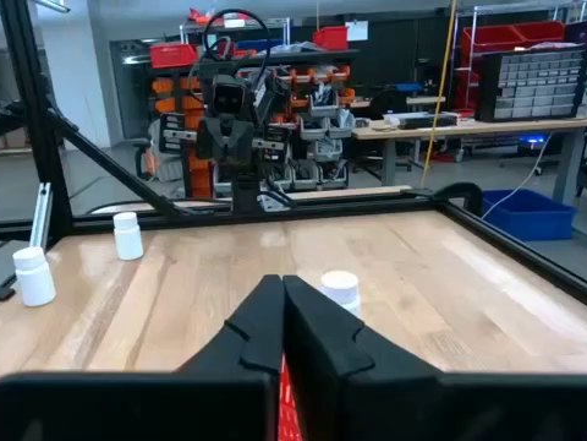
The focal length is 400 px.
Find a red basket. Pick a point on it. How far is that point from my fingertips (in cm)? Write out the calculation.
Where the fingertips would meet: pixel (278, 291), depth ≈ 10.9 cm
Red basket: pixel (329, 38), depth ≈ 231.7 cm
Ahead = object depth - fingertip depth = 231.7 - 10.9 = 220.8 cm
Right of the fingertips ≈ 51.4 cm
Down from the fingertips ≈ -110.7 cm
Distance = √(ahead² + right² + down²) = √(220.8² + 51.4² + (-110.7)²) = 252.3 cm
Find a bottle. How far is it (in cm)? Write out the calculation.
Position in the image: (33, 270)
Edges: (27, 247), (41, 304)
Size in the image = √((41 - 27)² + (304 - 247)²) = 59 px
Actual size ≈ 7.8 cm
Depth = focal length × actual size / size in the image = 400 × 7.8 / 59 = 52.9 cm
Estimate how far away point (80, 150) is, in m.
0.716
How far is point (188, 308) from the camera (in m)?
0.494
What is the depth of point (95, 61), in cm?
474.3
